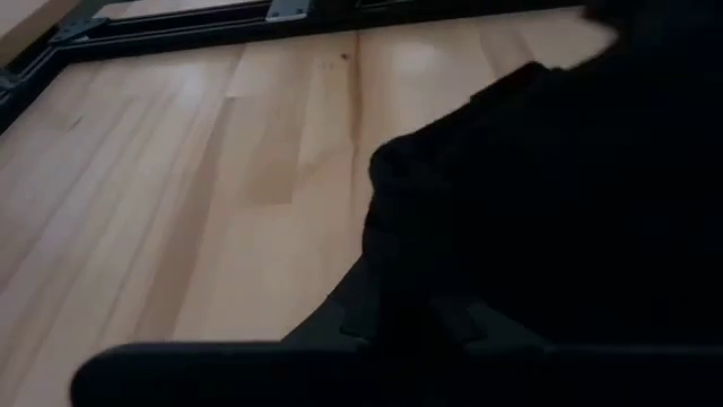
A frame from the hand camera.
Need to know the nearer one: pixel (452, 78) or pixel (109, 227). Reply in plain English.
Depth-wise, of pixel (452, 78) and pixel (109, 227), the nearer is pixel (109, 227).
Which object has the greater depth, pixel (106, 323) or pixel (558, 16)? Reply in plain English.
Comparing how far pixel (106, 323) and pixel (558, 16) are from the camera, the farther is pixel (558, 16).
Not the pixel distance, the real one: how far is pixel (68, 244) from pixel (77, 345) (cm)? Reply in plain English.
distance from pixel (68, 244) to pixel (77, 345) is roughly 9.4 centimeters
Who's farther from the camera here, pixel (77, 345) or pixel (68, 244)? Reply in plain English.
Comparing pixel (77, 345) with pixel (68, 244), the object at greater depth is pixel (68, 244).
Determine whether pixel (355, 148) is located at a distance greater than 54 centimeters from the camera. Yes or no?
No
